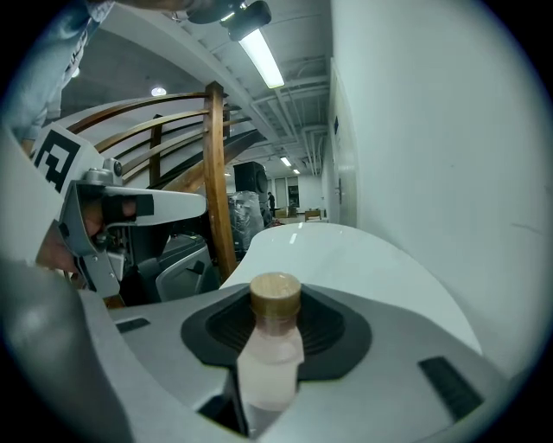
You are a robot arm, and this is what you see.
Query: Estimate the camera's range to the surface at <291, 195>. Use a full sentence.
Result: The surface at <291, 195> has a depth from the camera of 4.013 m.
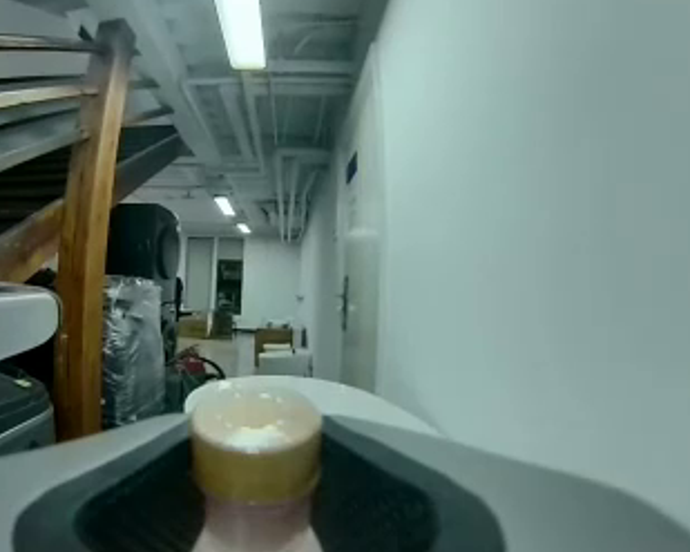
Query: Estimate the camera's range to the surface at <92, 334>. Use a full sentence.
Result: The surface at <92, 334> has a depth from the camera of 1.060 m.
